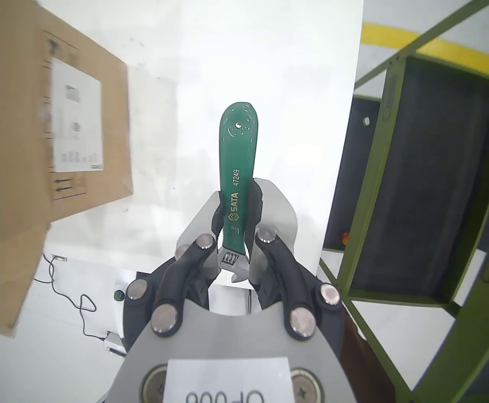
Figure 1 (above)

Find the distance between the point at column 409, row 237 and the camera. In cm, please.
50.7
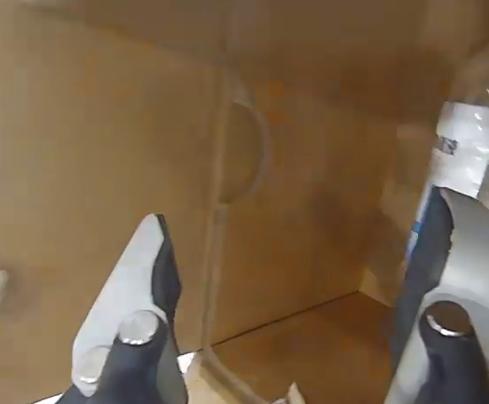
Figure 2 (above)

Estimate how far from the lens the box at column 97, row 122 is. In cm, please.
17.5
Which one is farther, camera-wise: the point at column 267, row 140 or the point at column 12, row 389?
point at column 267, row 140
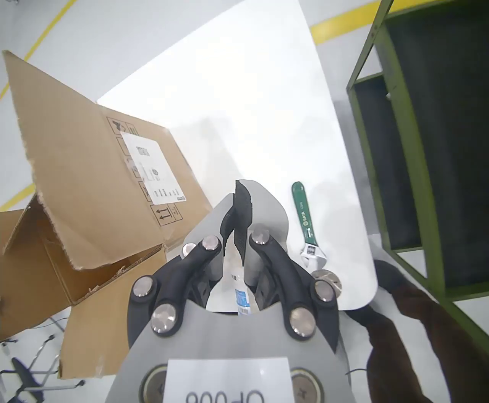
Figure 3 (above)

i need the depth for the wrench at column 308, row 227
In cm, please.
31.1
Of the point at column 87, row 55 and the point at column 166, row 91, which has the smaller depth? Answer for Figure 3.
point at column 166, row 91
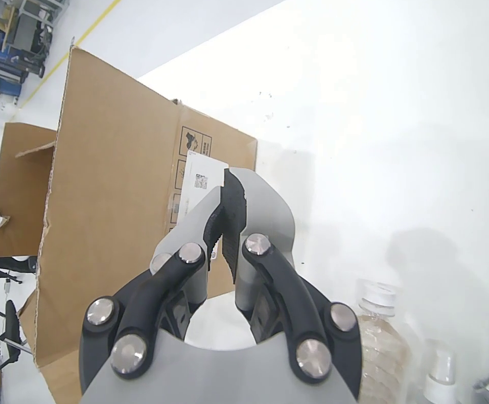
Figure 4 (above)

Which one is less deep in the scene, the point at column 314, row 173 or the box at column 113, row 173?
box at column 113, row 173
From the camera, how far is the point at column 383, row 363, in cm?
25.3
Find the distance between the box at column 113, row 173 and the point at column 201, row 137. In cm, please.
11.9
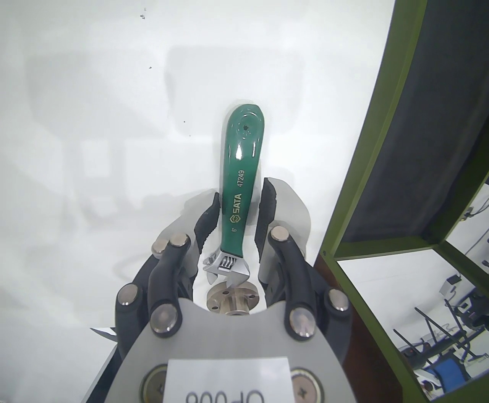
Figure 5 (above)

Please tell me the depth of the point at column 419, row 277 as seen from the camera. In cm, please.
155.1
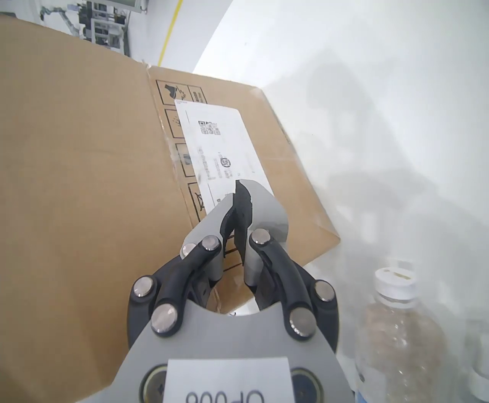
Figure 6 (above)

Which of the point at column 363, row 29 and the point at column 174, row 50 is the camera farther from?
point at column 174, row 50
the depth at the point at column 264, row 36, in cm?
23.8
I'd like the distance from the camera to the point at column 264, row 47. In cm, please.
24.1
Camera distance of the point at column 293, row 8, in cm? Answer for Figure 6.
19.5
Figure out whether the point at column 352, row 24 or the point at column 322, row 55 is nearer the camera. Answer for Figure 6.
point at column 352, row 24
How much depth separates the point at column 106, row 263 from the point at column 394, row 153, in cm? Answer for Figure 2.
8.8
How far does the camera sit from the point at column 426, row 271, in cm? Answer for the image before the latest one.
150.7
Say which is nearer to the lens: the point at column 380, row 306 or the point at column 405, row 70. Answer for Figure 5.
point at column 405, row 70
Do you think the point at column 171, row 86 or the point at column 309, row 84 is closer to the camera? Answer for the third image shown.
point at column 309, row 84
